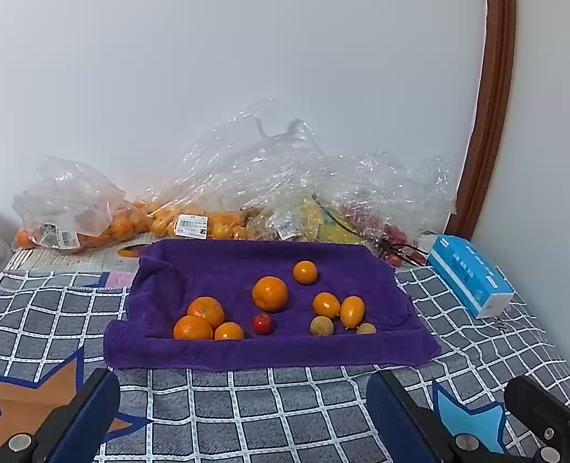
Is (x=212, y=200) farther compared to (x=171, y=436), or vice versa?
(x=212, y=200)

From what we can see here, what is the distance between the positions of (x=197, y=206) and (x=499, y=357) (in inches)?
21.22

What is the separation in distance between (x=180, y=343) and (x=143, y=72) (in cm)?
45.7

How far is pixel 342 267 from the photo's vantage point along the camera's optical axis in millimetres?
525

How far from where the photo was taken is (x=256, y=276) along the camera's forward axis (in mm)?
478

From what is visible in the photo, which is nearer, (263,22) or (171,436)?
(171,436)

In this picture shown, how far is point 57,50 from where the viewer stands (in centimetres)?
42.1

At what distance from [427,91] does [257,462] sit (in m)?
0.734

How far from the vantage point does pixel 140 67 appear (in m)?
0.488

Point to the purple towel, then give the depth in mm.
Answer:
(270, 349), 323 mm

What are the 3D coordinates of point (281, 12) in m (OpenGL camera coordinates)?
(0.008, 0.396, -0.507)

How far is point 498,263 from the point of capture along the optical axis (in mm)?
685

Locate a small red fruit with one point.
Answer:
(262, 323)

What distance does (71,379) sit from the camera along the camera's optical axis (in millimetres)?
259

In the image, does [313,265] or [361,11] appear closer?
[313,265]

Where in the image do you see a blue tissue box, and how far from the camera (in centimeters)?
(469, 279), 48.5 centimeters

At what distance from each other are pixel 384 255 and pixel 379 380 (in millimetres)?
503

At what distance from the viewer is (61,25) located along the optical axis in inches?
15.80

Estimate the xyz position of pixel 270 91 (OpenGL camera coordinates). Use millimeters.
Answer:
(-19, 257, -572)

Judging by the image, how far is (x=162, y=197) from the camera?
540mm

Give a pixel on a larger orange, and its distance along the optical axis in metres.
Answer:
(270, 293), 0.396 metres
